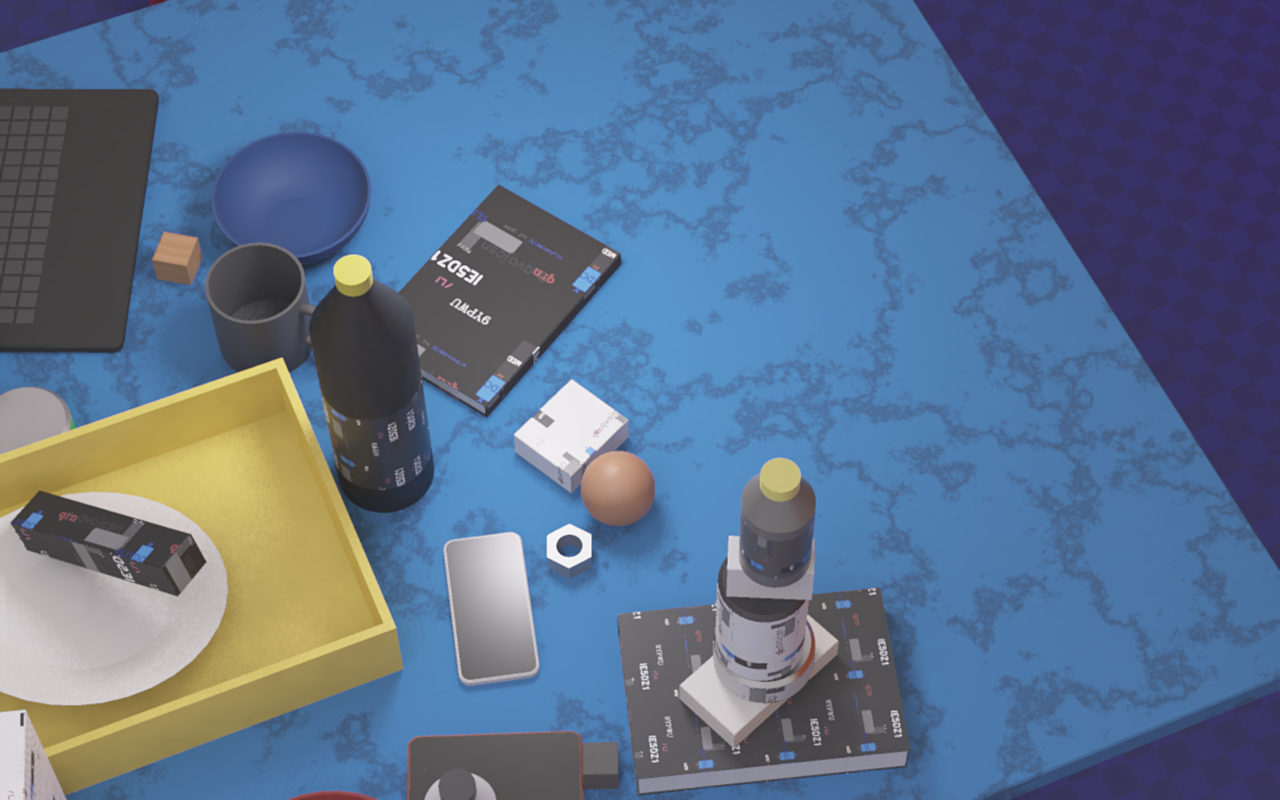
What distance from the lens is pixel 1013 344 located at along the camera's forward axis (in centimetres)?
244.7

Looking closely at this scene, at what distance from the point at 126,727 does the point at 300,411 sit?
333mm

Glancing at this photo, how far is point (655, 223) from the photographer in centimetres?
252.8

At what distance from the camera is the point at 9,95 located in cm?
260.7

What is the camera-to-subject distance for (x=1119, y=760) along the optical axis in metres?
3.058

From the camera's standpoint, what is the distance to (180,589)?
2205 millimetres

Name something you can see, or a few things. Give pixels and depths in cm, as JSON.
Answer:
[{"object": "phone", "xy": [491, 609], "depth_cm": 228.6}, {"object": "bottle", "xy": [777, 525], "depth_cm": 195.0}]

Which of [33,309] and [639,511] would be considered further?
[33,309]

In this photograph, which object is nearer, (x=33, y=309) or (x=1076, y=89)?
(x=33, y=309)

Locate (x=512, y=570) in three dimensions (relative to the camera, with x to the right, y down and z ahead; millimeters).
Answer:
(-113, 151, 2308)

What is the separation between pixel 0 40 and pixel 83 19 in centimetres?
11.9

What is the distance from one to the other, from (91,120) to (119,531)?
0.538 m

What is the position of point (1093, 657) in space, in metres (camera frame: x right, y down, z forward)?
(0.394, 0.224, 2.265)

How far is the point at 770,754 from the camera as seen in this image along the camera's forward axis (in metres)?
2.181

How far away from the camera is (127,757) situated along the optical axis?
2192mm

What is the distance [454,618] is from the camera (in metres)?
2.282

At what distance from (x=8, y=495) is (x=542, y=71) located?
27.30 inches

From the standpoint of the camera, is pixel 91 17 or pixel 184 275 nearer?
pixel 184 275
